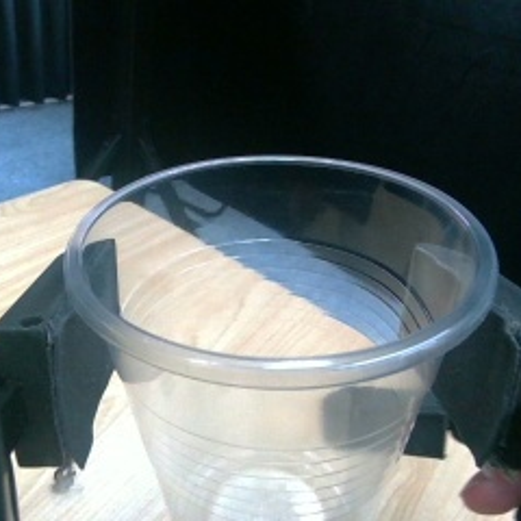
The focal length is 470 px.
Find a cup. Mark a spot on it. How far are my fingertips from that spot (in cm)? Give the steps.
Where the fingertips would meet: pixel (259, 292), depth ≈ 11.4 cm
Cup: pixel (307, 265), depth ≈ 13.7 cm
Forward = object depth - fingertip depth = 13.7 - 11.4 = 2.3 cm
Right of the fingertips ≈ 1.6 cm
Down from the fingertips ≈ -0.6 cm
Total distance = √(forward² + right² + down²) = √(2.3² + 1.6² + (-0.6)²) = 2.9 cm
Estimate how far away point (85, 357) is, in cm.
8.3
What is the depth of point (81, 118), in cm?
137.0
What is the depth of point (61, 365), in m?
0.074
